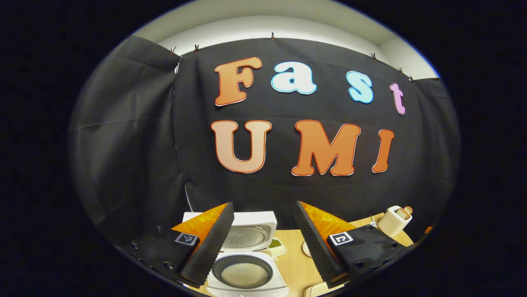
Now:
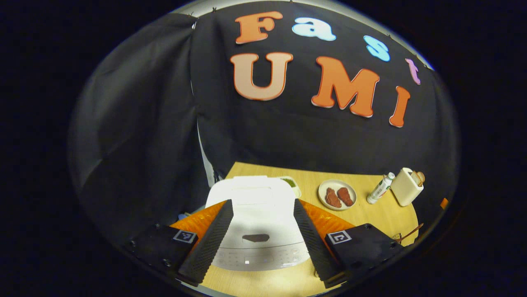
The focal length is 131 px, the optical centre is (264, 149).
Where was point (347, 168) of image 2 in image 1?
hidden
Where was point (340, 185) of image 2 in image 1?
hidden
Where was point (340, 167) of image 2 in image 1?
hidden
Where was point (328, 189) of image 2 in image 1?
hidden
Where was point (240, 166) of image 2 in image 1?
hidden
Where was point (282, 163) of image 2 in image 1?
hidden
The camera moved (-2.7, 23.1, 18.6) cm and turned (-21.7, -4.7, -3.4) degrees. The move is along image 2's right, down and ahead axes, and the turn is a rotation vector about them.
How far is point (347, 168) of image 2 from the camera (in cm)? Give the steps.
In image 1: hidden, so can't triangulate
Depth by eye ≈ 65.6 cm
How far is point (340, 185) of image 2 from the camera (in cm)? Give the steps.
In image 1: hidden, so can't triangulate
Depth by eye ≈ 44.0 cm
